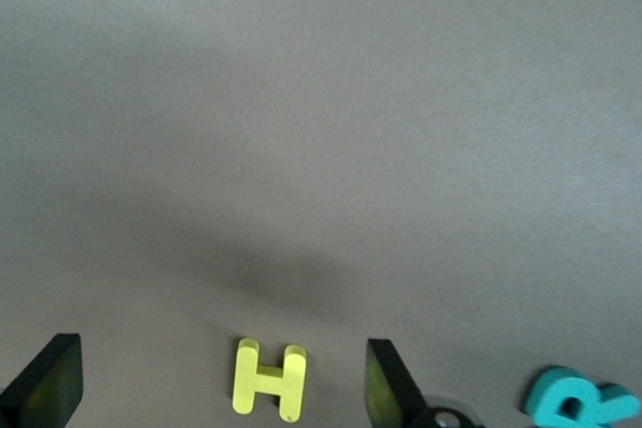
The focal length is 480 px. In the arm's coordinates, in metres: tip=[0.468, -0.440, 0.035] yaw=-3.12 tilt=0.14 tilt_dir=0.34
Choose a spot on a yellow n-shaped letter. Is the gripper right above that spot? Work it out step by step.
Yellow n-shaped letter: pixel (255, 378)
Where the gripper would land: (244, 311)
Error right in the picture ≈ 0.006 m
Error up in the picture ≈ -0.025 m
Picture right, in the arm's axes = (cos(yaw), sin(yaw)) = (cos(-3.12), sin(-3.12)) = (-1.000, -0.022)
Picture up, in the arm's axes = (-sin(yaw), cos(yaw)) = (0.022, -1.000)
Move = error right × picture right + error up × picture up = 0.006 × (-1.000, -0.022) + (-0.025) × (0.022, -1.000) = (-0.007, 0.025) m
New position = tip + move = (0.468, -0.440) + (-0.007, 0.025) = (0.461, -0.415) m
Distance to move = √((-0.007)² + 0.025²) = 0.026 m
Lined up (within 0.02 m)? 0.026 ≥ 0.02, so no
